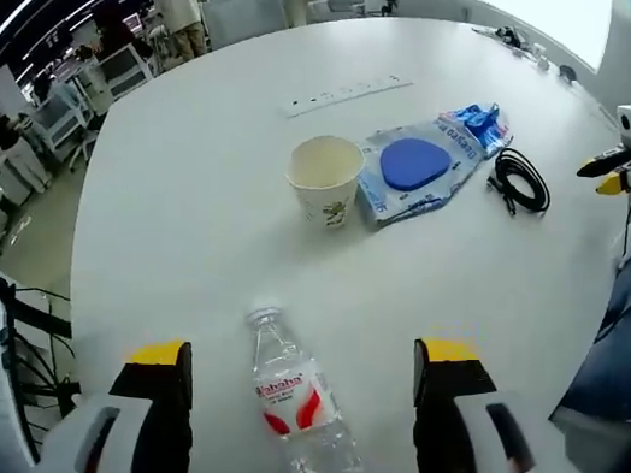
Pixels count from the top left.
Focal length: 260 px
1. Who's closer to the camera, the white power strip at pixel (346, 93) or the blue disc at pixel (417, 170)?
The blue disc.
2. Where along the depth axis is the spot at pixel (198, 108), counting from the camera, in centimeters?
44.1 cm.
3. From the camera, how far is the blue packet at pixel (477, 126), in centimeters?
31.9 cm.
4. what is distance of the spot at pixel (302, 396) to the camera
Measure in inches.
5.8 in.
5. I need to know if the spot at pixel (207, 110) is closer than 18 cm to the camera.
Nope.
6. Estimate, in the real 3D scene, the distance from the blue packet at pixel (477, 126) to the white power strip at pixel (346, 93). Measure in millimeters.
242 mm.
